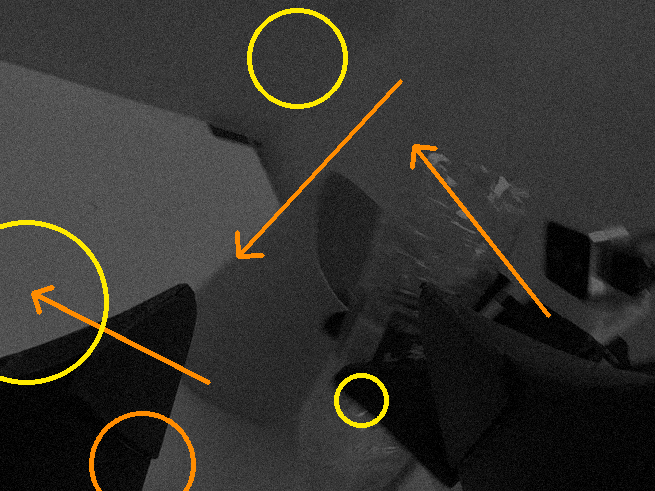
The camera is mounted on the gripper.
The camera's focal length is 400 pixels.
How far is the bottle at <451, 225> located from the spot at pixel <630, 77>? Straight line: 56.2 centimeters.
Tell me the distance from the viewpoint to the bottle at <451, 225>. It's 20.2 centimeters away.
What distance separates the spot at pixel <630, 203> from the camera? Somewhere near 56.0 centimeters.
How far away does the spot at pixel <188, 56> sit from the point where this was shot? Looks like 63.4 centimeters.
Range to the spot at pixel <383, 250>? The depth is 20.4 centimeters.
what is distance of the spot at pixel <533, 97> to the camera I'd say 62.8 centimeters.
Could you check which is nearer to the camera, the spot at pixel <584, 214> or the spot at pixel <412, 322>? Going with the spot at pixel <412, 322>.
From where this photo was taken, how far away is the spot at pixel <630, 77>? It's about 55.7 centimeters away.
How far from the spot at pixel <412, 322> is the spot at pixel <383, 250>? About 3.9 centimeters.
